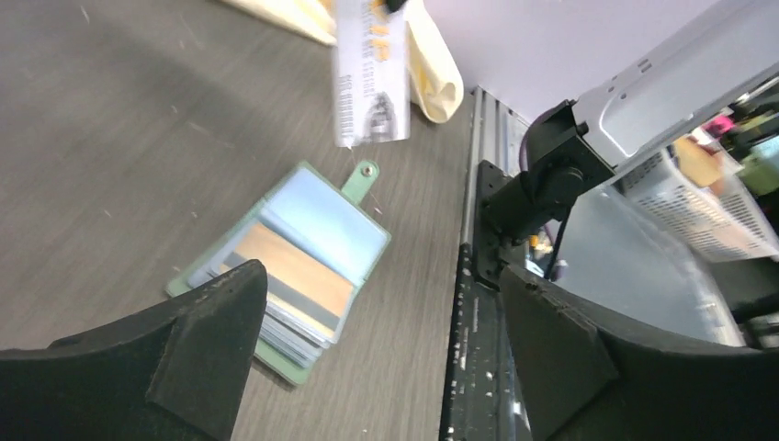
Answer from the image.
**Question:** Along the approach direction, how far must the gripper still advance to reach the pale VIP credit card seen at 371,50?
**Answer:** 8.2 centimetres from the fingertips.

